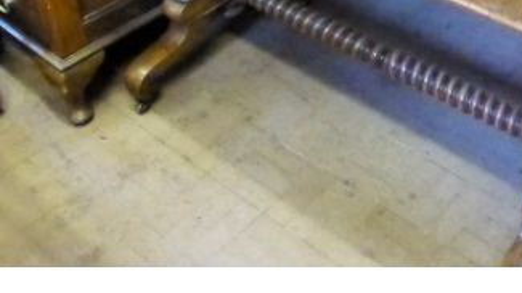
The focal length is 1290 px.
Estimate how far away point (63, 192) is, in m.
2.801
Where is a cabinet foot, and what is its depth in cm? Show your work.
Location: (74, 86)
Endpoints: (71, 66), (79, 126)
Size in pixels = √((79 - 71)² + (126 - 66)²) = 61 px
Real size ≈ 13.5 cm
Distance = focal length × real size / size in pixels = 1290 × 13.5 / 61 = 285.5 cm
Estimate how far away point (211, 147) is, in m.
2.922
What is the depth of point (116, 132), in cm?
295.9
